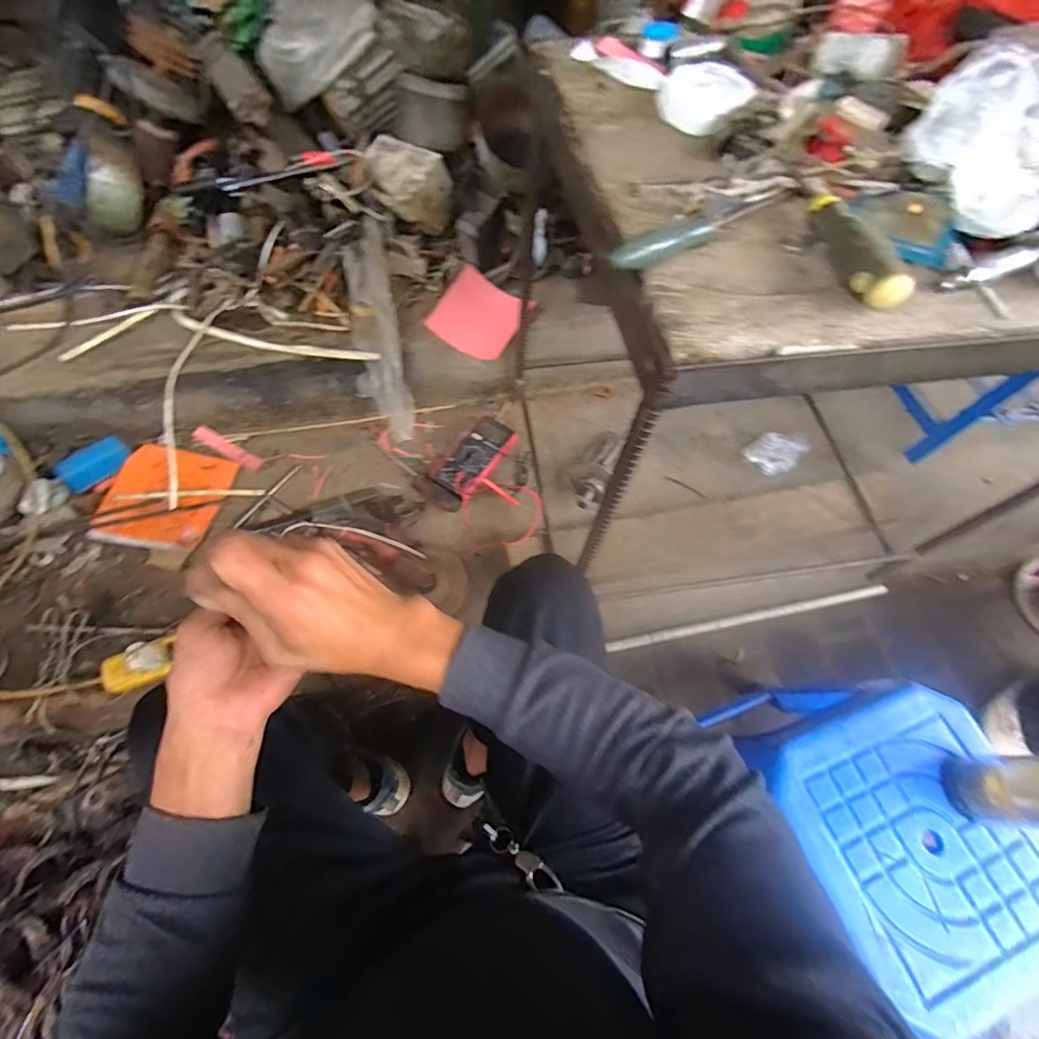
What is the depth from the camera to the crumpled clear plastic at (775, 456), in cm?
101.6
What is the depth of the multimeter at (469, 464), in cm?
98.8
